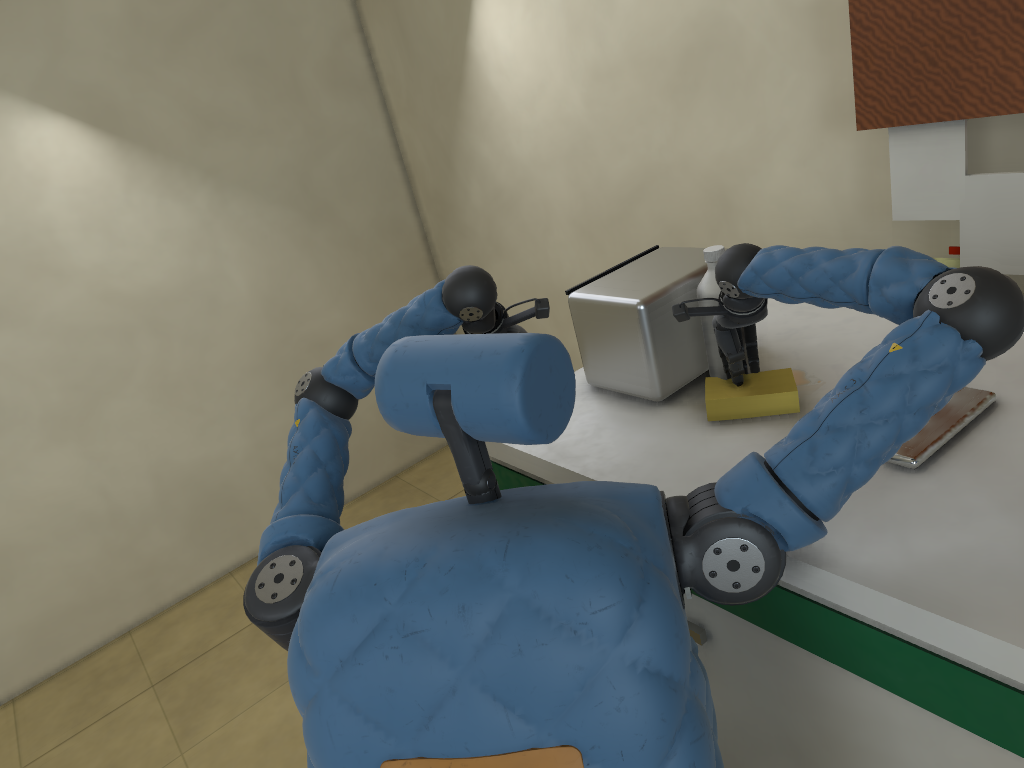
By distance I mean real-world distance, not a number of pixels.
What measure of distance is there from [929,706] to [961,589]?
139mm

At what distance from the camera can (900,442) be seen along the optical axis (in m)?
0.692

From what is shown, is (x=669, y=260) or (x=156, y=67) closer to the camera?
(x=669, y=260)

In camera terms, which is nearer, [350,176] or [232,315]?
[232,315]

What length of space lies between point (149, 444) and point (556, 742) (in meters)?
2.319

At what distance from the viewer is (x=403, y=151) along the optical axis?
113.96 inches

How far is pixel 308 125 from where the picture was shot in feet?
8.769

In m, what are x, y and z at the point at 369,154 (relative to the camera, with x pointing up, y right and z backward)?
(0.903, -0.561, -2.835)

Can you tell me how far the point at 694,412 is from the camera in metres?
1.122

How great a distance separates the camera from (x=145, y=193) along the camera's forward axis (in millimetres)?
2389

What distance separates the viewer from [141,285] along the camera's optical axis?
2428 millimetres

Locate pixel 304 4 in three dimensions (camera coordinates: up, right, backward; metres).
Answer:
(1.365, -0.746, -2.591)

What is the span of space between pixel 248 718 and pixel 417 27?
7.394 ft

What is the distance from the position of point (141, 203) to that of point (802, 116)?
2032mm

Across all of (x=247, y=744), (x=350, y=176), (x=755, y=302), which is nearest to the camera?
(x=755, y=302)

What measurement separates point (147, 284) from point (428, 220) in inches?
43.06

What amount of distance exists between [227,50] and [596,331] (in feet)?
6.494

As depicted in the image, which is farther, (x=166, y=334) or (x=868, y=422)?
(x=166, y=334)

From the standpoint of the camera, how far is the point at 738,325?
1.024 meters

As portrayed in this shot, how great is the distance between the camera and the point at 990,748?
2.285 ft

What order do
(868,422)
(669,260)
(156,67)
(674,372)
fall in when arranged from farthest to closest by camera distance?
(156,67) > (669,260) > (674,372) > (868,422)

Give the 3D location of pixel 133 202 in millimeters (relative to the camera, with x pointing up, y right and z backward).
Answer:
(598, -1246, -2372)

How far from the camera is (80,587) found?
2.472 metres
